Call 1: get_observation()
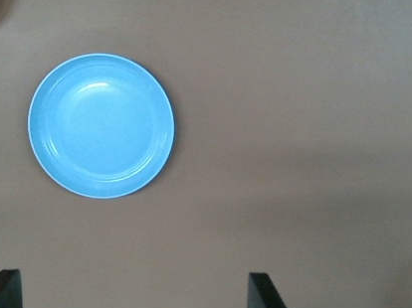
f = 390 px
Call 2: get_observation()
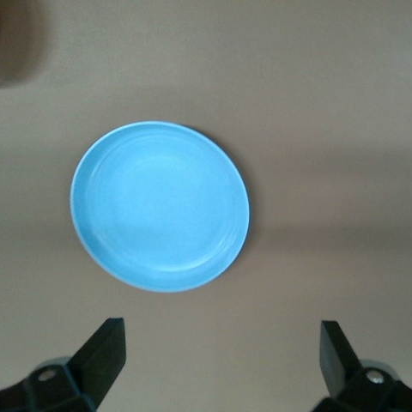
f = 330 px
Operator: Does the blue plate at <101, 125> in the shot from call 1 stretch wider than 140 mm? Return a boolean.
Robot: true
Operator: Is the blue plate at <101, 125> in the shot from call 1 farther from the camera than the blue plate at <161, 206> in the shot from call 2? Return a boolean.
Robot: true
